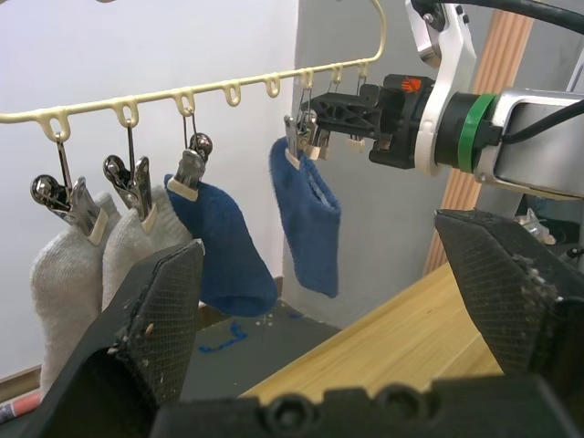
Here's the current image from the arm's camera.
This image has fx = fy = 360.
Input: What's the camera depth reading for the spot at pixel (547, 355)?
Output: around 2.5 in
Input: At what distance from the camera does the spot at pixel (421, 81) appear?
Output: around 8.8 in
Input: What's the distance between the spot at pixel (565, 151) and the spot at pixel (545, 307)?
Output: around 6.7 in
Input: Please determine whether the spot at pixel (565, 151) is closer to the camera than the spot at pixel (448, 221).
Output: no
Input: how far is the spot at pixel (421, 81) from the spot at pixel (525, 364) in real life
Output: around 7.7 in
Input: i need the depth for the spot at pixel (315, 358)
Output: around 14.8 in
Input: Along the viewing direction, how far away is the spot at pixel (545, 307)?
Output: around 2.4 in
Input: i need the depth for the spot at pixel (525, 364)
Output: around 2.7 in
